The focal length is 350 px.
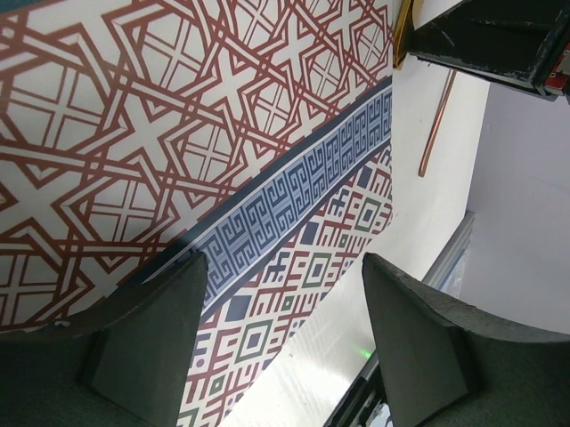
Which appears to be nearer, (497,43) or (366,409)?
(497,43)

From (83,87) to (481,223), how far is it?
0.64 m

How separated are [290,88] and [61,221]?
0.345ft

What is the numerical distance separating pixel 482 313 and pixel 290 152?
0.374 feet

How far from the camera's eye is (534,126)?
0.45 meters

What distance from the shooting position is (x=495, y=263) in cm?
63.2

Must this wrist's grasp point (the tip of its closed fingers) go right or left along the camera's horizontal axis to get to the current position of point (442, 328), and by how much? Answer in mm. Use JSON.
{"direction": "right", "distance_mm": 35}

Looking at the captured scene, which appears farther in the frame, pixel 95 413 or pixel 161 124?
pixel 161 124

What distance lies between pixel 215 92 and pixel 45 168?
61 millimetres

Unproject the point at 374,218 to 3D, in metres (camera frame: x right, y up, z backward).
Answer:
(0.068, 0.000, -0.273)

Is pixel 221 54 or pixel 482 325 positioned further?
pixel 221 54

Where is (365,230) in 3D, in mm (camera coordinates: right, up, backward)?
(61, -9, -270)

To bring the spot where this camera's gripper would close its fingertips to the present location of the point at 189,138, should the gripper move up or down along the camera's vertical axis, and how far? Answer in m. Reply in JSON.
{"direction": "up", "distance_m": 0.046}

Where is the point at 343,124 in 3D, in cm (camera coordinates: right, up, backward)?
(3.2, 5.2, -19.5)

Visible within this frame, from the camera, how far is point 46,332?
0.07 meters

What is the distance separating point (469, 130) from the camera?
1.308 ft

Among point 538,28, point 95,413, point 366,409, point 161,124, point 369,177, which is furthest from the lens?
point 366,409

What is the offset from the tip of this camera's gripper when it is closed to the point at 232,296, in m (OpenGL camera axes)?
(-0.026, -0.022, -0.026)

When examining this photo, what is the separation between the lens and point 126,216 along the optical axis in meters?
0.12

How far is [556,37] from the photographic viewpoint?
6.25 inches

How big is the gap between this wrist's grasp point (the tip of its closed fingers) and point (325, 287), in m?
0.11

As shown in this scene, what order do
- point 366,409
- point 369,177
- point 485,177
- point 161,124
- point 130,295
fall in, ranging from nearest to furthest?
point 130,295
point 161,124
point 369,177
point 366,409
point 485,177

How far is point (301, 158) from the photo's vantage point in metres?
0.18

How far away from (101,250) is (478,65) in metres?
0.20

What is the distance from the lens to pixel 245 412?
9.00 inches

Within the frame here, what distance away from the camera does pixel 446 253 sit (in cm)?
53.8

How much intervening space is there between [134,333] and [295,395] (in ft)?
0.78
